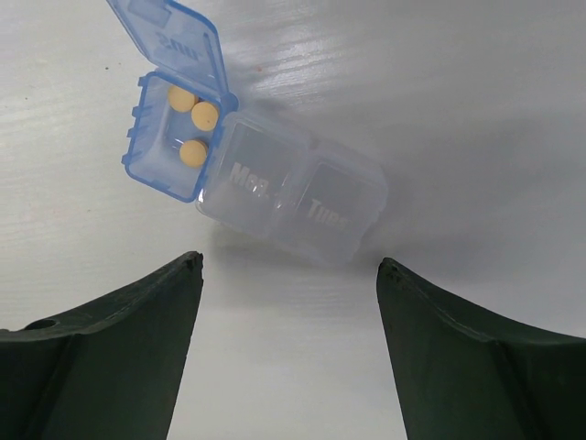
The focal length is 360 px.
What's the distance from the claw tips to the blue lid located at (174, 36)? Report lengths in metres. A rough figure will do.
approx. 0.09m
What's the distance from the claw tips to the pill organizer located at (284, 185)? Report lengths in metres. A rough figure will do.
approx. 0.04m
